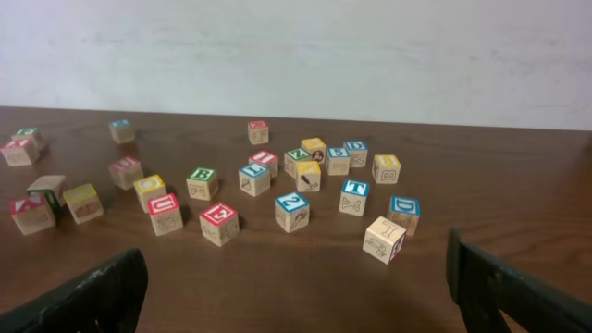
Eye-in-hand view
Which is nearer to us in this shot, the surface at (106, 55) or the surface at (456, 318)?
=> Closer: the surface at (456, 318)
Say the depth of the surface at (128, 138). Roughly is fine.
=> 52 cm, roughly.
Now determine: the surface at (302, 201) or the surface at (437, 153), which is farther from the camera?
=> That would be the surface at (437, 153).
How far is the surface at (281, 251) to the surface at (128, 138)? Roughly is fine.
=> Estimated: 37 cm.
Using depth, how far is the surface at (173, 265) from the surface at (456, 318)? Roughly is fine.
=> That's roughly 27 cm.
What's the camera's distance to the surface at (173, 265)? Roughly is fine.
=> 30 cm or so.
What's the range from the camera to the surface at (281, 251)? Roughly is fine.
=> Estimated at 32 cm.
